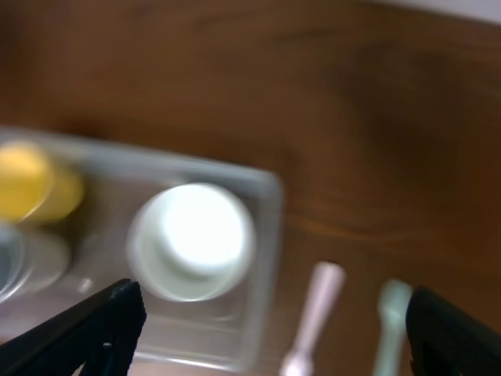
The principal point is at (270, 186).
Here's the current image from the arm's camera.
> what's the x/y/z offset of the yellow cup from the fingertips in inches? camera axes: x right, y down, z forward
(-9.9, -1.3, 9.8)
